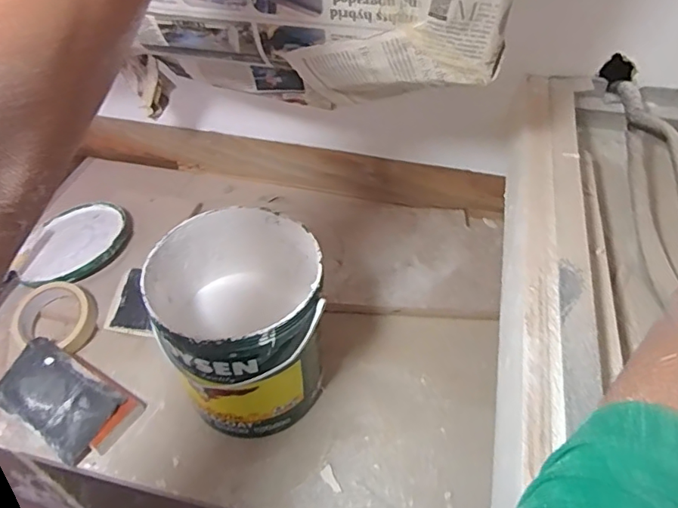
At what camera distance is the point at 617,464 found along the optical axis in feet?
0.67

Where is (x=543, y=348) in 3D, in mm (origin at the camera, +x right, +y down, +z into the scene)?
(148, 69, 377)

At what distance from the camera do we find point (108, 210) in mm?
764

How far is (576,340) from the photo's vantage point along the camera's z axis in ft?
1.25

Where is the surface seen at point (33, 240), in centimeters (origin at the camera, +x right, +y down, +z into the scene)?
(-43.2, -1.9, 72.0)

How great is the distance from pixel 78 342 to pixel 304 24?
46.5cm

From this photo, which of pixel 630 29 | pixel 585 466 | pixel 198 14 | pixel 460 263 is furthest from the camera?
pixel 460 263

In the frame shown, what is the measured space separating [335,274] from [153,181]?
365mm

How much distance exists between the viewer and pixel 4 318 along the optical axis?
644 millimetres

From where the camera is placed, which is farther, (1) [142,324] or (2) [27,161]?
(1) [142,324]

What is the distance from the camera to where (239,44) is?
42.8 cm

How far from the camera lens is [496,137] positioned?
706 mm

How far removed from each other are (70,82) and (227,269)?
0.39 metres

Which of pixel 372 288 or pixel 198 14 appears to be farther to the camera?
pixel 372 288

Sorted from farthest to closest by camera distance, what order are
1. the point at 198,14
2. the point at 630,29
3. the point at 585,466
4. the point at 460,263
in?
the point at 460,263
the point at 630,29
the point at 198,14
the point at 585,466

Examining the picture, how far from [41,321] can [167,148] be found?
13.01 inches

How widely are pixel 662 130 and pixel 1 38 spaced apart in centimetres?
57.6

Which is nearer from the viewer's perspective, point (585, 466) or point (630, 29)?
point (585, 466)

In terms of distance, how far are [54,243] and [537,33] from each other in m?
0.69

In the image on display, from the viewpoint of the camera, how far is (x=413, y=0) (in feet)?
1.19

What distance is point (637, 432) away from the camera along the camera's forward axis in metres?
0.21

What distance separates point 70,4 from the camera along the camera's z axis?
20.6cm

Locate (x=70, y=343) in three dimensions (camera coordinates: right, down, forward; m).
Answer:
(-0.325, 0.108, 0.617)
